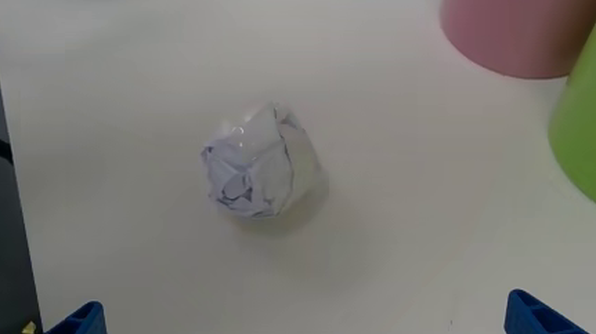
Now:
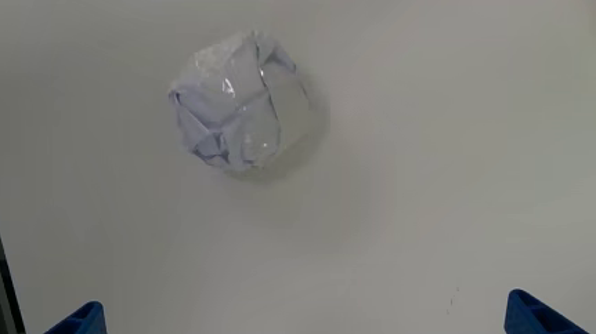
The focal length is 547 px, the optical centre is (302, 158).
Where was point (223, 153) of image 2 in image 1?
[247, 192]
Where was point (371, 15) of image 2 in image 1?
[359, 111]
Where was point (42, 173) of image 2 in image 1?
[78, 233]
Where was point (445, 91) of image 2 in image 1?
[424, 163]
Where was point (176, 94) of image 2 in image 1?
[208, 149]
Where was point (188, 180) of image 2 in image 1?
[210, 235]
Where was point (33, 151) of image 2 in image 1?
[72, 215]
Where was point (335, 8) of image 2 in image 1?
[330, 107]
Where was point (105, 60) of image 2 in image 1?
[140, 146]
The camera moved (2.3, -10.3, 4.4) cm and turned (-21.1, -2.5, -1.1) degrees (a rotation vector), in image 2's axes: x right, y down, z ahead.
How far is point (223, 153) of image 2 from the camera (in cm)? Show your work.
In image 1: (247, 192)
Lens distortion: small
Corrected for the turn = (247, 192) rotated by (21.1, 2.5, 1.1) degrees = (271, -16)
Disparity in y = -16 - 153 = -169 px
Pixels from centre = -16 - 158 = -174 px
Depth = (focal length * move down - pixels from centre * move ahead) / disparity = (547 * (-10.3) - (-174) * 4.4) / (-169) = (-5634.1 - (-765.6)) / (-169) = -4868.5 / (-169) = 28.8 cm
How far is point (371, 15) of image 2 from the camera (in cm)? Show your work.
In image 1: (359, 111)
Lens distortion: small
Corrected for the turn = (359, 111) rotated by (21.1, 2.5, 1.1) degrees = (394, -108)
Disparity in y = -108 - 15 = -123 px
Pixels from centre = -108 - 158 = -266 px
Depth = (focal length * move down - pixels from centre * move ahead) / disparity = (547 * (-10.3) - (-266) * 4.4) / (-123) = (-5634.1 - (-1170.4)) / (-123) = -4463.7 / (-123) = 36.3 cm
